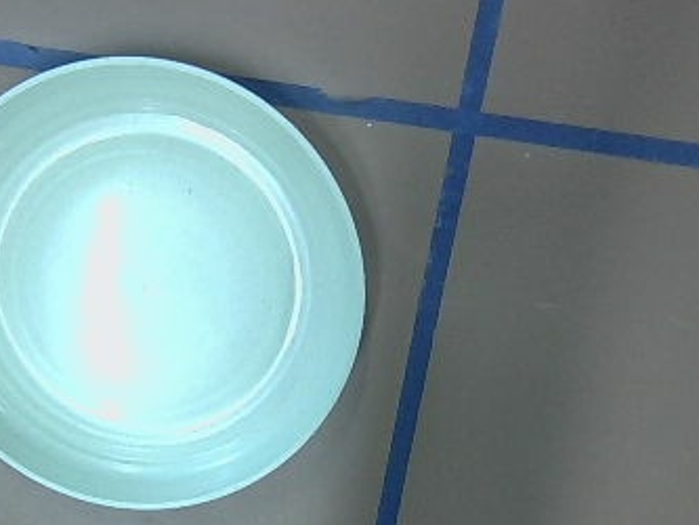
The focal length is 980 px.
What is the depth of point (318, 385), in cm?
43.3
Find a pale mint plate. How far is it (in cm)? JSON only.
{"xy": [139, 274], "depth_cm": 43.6}
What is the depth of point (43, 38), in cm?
41.8
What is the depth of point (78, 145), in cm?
41.9
